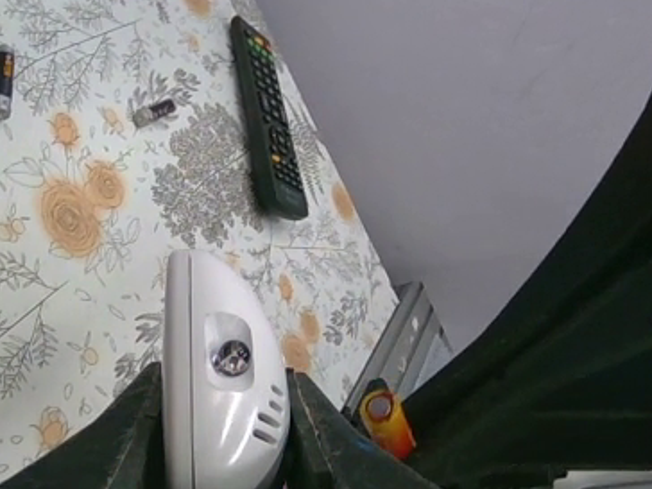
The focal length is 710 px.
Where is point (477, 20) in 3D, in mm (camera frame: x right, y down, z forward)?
(136, -203, 680)

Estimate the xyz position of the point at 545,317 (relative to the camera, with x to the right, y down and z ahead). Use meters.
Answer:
(0.056, 0.019, 0.188)

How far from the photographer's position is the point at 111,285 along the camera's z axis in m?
0.38

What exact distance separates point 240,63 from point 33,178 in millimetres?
277

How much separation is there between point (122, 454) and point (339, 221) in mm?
596

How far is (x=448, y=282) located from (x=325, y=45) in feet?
0.93

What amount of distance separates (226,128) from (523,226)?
342 mm

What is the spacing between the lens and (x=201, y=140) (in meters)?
0.52

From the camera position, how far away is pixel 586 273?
0.19 metres

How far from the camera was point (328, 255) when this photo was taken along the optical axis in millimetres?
638

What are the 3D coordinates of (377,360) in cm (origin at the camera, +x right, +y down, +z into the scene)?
(4.6, 10.8, 65.2)

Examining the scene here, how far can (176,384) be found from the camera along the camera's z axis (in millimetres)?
109

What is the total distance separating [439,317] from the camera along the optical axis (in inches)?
32.09

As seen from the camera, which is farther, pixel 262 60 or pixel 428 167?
pixel 428 167

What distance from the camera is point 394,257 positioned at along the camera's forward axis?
0.80 meters

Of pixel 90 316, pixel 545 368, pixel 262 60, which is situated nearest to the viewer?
pixel 545 368

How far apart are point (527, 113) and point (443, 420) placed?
1.820 ft

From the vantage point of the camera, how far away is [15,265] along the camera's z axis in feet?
1.07

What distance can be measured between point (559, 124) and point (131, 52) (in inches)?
16.15

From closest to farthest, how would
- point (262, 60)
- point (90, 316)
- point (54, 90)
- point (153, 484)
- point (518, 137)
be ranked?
point (153, 484) → point (90, 316) → point (54, 90) → point (262, 60) → point (518, 137)

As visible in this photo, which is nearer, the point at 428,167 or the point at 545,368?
the point at 545,368

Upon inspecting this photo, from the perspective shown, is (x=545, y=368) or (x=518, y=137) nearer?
(x=545, y=368)

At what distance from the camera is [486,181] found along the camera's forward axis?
734 mm
